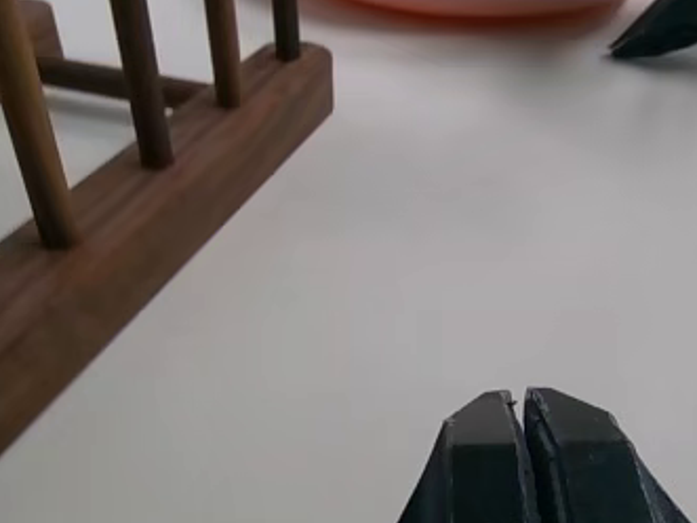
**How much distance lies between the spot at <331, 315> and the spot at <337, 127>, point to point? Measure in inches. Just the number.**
4

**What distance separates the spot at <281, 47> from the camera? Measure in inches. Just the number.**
10

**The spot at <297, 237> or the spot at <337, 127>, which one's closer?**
spot at <297, 237>

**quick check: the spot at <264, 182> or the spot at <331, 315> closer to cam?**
spot at <331, 315>

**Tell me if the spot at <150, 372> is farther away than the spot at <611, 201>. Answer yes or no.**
No

